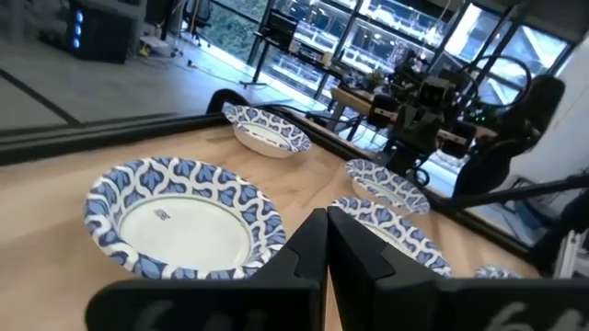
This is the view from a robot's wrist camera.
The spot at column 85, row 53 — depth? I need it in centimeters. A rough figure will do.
291 cm.

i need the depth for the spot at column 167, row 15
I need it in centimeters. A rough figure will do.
443 cm.

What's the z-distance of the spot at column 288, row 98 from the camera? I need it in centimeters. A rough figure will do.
490 cm.

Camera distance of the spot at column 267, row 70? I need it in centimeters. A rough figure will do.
501 cm.

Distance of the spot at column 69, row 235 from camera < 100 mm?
No.

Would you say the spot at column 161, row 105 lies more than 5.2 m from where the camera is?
No.

